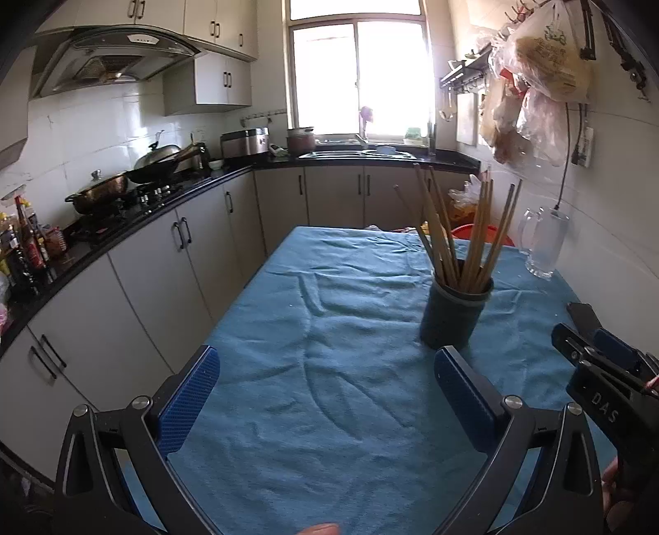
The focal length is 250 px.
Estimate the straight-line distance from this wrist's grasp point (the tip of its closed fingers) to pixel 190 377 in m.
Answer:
0.072

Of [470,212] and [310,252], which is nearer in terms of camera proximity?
[310,252]

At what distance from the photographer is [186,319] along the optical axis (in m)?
1.055

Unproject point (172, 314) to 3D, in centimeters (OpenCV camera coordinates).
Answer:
(-68.6, 17.6, 95.7)

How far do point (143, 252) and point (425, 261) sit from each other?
0.943 m

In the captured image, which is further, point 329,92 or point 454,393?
point 329,92

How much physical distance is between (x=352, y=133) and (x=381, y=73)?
59.3cm

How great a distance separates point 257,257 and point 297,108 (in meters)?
1.300

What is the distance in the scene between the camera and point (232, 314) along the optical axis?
379 mm

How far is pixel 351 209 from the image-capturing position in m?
1.560

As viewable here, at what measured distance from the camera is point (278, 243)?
1.822m

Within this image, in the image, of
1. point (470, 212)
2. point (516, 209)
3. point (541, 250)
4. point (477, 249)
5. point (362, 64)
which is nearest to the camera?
point (477, 249)

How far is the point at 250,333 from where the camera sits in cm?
34.6

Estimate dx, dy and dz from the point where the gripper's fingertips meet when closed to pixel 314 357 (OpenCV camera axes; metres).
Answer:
(-0.017, 0.070, 0.180)

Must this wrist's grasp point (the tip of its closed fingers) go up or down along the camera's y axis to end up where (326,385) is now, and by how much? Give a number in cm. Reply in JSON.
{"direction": "down", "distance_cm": 9.4}

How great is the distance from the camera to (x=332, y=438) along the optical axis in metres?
0.216

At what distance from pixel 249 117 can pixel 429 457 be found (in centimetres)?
236.2

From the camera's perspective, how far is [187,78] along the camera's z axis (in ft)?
3.391

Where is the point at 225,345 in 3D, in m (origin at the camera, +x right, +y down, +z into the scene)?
(-0.143, 0.100, 0.323)

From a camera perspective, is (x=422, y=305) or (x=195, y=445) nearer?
(x=195, y=445)

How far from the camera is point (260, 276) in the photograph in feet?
1.537

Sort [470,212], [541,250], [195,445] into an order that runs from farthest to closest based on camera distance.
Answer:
[470,212], [541,250], [195,445]

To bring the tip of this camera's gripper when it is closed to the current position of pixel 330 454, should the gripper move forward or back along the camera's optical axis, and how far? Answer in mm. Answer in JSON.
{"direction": "forward", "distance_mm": 71}

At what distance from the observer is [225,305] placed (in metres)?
1.396

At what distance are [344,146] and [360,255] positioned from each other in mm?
1598

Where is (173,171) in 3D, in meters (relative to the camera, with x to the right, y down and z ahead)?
(-0.820, -0.545, 1.080)

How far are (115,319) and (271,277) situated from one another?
26.79 inches
